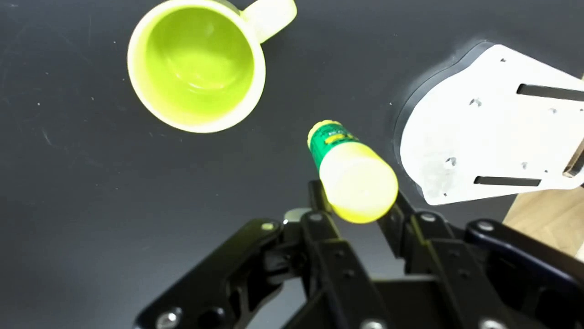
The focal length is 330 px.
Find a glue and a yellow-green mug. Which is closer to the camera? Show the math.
Glue: at (358, 180), depth ≈ 14.5 cm
Yellow-green mug: at (196, 68), depth ≈ 30.4 cm
Depths: 14.5 < 30.4
Answer: glue
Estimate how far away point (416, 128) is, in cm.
35.9
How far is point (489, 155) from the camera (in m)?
0.40
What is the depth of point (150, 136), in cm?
33.5
